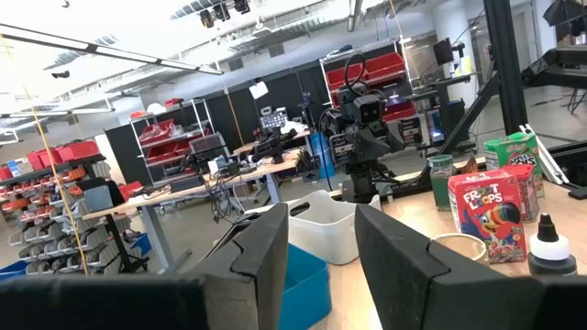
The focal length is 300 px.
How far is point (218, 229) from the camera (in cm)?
364.4
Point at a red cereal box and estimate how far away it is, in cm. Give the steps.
Pixel: (483, 192)
Edge pixels: (481, 172), (492, 262)
Apparent span = √((492 − 481)² + (262 − 172)²) = 91 px
Real span ≈ 12.6 cm
Depth = focal length × real span ÷ apparent span = 300 × 12.6 ÷ 91 = 41.5 cm
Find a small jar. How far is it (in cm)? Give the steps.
Pixel: (443, 170)
Edge pixels: (440, 155), (447, 210)
Apparent span = √((447 − 440)² + (210 − 155)²) = 55 px
Real span ≈ 11.5 cm
Depth = focal length × real span ÷ apparent span = 300 × 11.5 ÷ 55 = 62.7 cm
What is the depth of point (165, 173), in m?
4.62
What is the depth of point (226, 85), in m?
4.93
